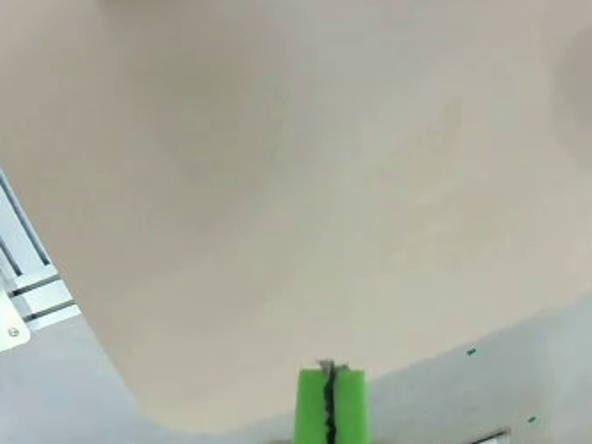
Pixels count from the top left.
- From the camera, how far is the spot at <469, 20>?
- 36.8 centimeters
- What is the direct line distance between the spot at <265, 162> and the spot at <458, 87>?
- 13.2 centimeters
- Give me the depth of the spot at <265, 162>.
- 38.6 centimeters
